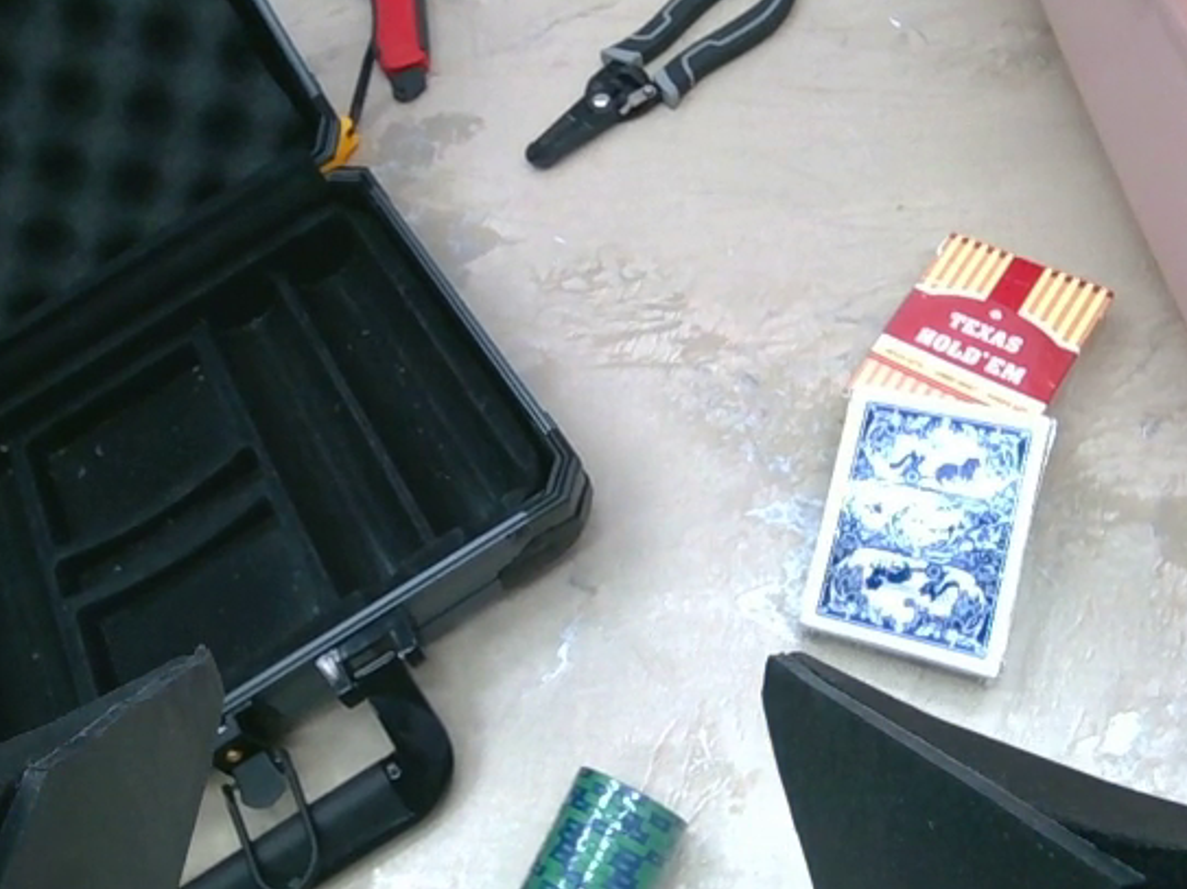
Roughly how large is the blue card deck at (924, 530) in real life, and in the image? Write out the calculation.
Real size ≈ 8.9 cm
Opposite edges: (898, 651), (952, 401)
Size in pixels = √((952 - 898)² + (651 - 401)²) = 256 px
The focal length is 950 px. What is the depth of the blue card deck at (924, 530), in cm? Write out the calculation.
Depth = focal length × real size / size in pixels = 950 × 8.9 / 256 = 33.0 cm
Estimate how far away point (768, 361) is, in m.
0.40
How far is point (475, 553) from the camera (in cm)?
33.8
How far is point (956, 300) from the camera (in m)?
0.37
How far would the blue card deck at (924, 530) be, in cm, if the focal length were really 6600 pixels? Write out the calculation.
Depth = focal length × real size / size in pixels = 6600 × 8.9 / 256 = 229.5 cm
